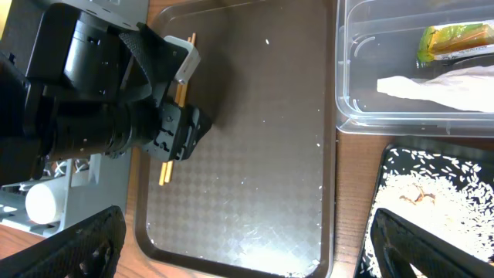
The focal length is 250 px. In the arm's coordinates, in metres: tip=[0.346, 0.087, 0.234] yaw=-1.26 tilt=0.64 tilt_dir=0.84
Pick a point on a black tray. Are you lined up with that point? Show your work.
Black tray: at (479, 157)
Where the gripper would land, going straight down: (312, 186)
Error right in the picture: about 0.171 m
Error up in the picture: about 0.035 m
Picture right, in the arm's axes = (cos(yaw), sin(yaw)) = (cos(-1.26), sin(-1.26)) = (0.306, -0.952)
Picture up, in the arm's axes = (-sin(yaw), cos(yaw)) = (0.952, 0.306)
Move = error right * picture right + error up * picture up = 0.171 * (0.306, -0.952) + 0.035 * (0.952, 0.306) = (0.086, -0.152) m
New position = tip + move = (0.346, 0.087) + (0.086, -0.152) = (0.432, -0.065) m
Distance to move = sqrt(0.086^2 + (-0.152)^2) = 0.175 m
Lined up (within 0.02 m)? 0.175 >= 0.02, so no
